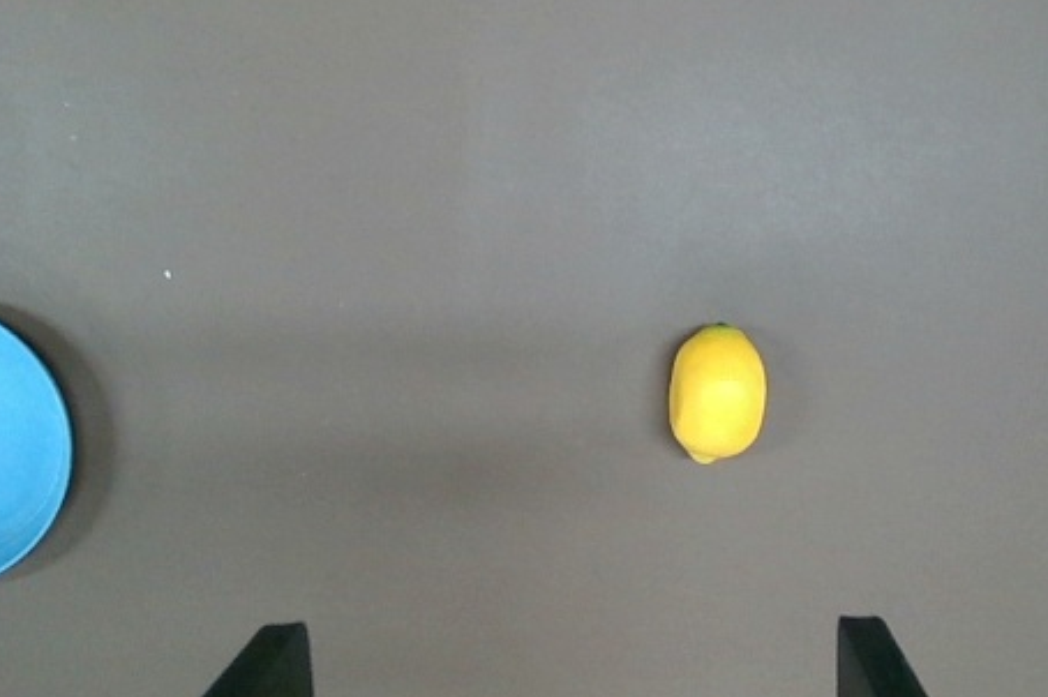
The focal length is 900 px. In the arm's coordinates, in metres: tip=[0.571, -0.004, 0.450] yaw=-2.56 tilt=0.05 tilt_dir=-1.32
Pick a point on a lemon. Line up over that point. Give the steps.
Lemon: at (716, 381)
Where the gripper would land: (602, 350)
Offset right in the image: about 0.073 m
Offset up in the image: about -0.015 m
Image right, in the arm's axes = (cos(yaw), sin(yaw)) = (cos(-2.56), sin(-2.56)) = (-0.836, -0.549)
Image up, in the arm's axes = (-sin(yaw), cos(yaw)) = (0.549, -0.836)
Move = offset right * image right + offset up * image up = 0.073 * (-0.836, -0.549) + (-0.015) * (0.549, -0.836) = (-0.069, -0.028) m
Goal = tip + move = (0.571, -0.004) + (-0.069, -0.028) = (0.502, -0.032) m
Length of the move = sqrt((-0.069)^2 + (-0.028)^2) = 0.074 m
Lined up before moving (within 0.02 m)? 0.074 >= 0.02, so no
